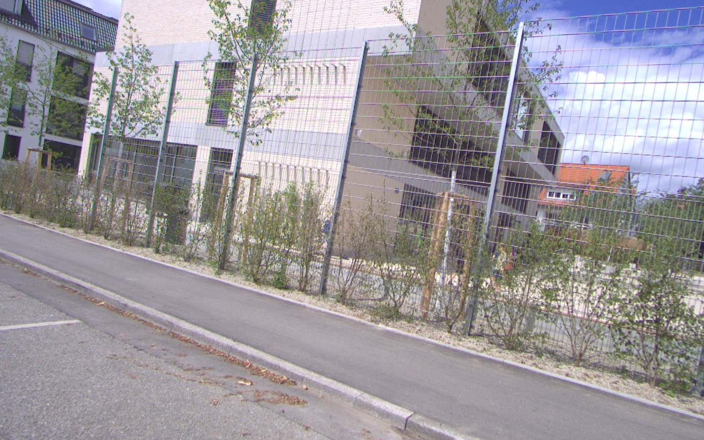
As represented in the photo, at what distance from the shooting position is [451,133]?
640 centimetres

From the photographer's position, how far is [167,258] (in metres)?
9.09

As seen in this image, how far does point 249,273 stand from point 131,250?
355cm

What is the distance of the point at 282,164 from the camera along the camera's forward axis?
16.6m

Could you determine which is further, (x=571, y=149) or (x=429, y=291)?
(x=429, y=291)

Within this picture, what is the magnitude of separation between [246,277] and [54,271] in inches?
116

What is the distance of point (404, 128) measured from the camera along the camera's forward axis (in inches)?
262

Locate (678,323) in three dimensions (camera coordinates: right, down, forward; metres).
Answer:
(3.45, 1.05, 4.37)

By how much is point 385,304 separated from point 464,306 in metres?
1.43

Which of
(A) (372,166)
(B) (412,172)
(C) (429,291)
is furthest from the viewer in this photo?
(B) (412,172)

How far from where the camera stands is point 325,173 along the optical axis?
1538 cm

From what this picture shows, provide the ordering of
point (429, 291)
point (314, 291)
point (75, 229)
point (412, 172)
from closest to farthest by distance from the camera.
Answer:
point (429, 291) < point (314, 291) < point (75, 229) < point (412, 172)

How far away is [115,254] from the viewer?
30.0 ft

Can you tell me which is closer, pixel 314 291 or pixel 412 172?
pixel 314 291

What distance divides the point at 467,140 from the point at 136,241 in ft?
25.3

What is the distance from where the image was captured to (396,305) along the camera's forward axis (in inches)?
287

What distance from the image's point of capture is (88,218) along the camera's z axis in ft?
35.8

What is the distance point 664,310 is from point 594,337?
74 cm

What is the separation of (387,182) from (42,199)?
11.3 m

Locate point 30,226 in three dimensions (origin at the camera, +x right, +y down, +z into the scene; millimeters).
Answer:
(-8307, 172, 11642)

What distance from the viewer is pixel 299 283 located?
328 inches

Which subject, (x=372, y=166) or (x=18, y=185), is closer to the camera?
(x=18, y=185)

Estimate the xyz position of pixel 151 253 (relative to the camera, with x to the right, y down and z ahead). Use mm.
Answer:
(-4267, 679, 9448)
